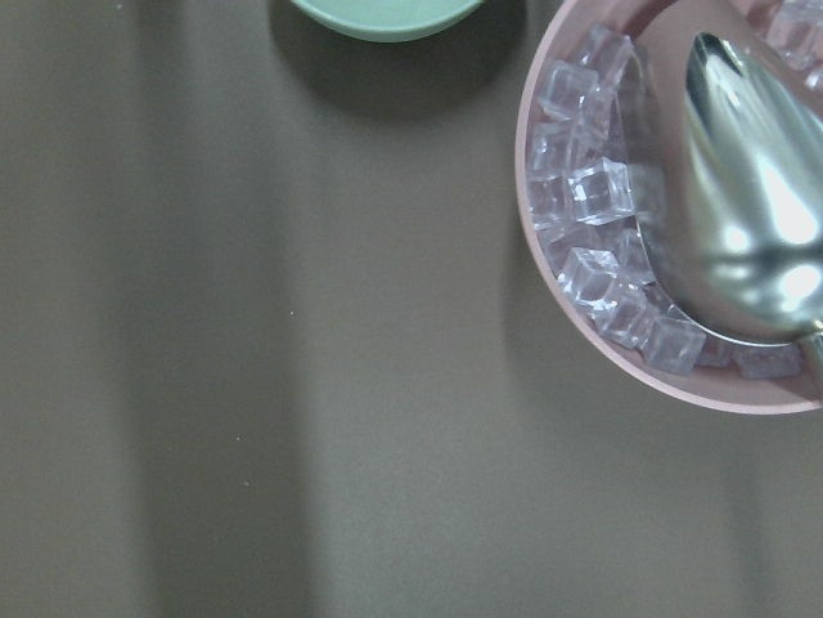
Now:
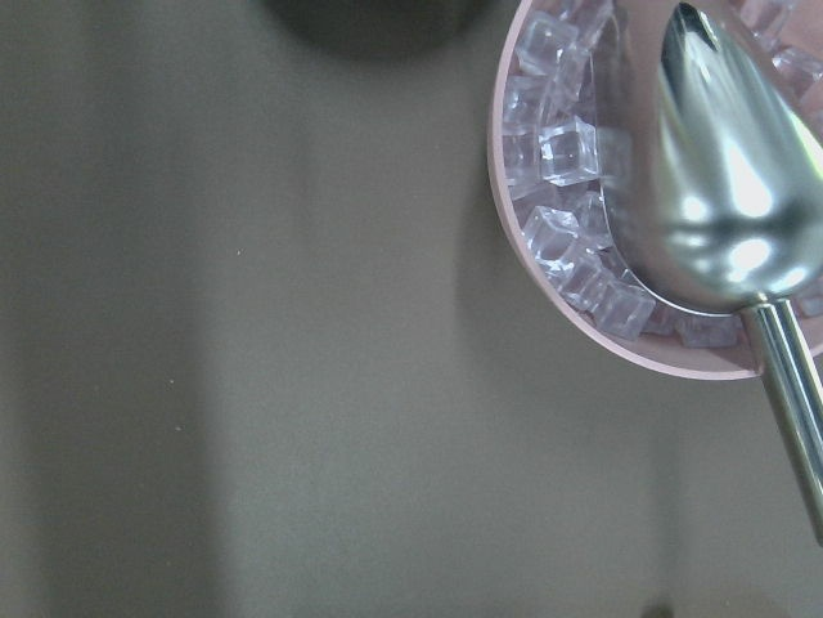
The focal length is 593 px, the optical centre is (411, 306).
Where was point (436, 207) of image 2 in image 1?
[477, 253]
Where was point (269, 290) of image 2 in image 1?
[322, 346]
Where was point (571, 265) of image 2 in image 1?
[614, 304]
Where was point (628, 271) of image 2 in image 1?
[673, 306]
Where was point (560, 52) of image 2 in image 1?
[581, 98]
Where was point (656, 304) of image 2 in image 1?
[707, 338]
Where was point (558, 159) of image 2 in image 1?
[592, 199]
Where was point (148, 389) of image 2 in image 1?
[217, 448]
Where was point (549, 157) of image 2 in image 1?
[583, 198]
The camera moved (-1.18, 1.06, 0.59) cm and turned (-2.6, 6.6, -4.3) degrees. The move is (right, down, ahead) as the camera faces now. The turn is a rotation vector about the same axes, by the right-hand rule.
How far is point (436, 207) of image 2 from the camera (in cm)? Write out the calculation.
In image 1: (477, 253)
Lens distortion: small
With the camera's turn undone = (477, 253) rotated by (2.6, -6.6, 4.3) degrees = (413, 229)
Disparity in x = 413 − 436 = -23 px
Pixels from centre = 413 − 411 = 2 px
Depth = (focal length × move right − pixels from centre × move ahead) / disparity = (593 × (-1.18) − 2 × 0.59) / (-23) = (-699.74 − 1.18) / (-23) = -700.92 / (-23) = 30.5 cm
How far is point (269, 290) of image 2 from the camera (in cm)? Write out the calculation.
In image 1: (322, 346)
Lens distortion: small
With the camera's turn undone = (322, 346) rotated by (2.6, -6.6, 4.3) degrees = (249, 310)
Disparity in x = 249 − 269 = -20 px
Pixels from centre = 249 − 411 = -162 px
Depth = (focal length × move right − pixels from centre × move ahead) / disparity = (593 × (-1.18) − (-162) × 0.59) / (-20) = (-699.74 − (-95.58)) / (-20) = -604.16 / (-20) = 30.2 cm
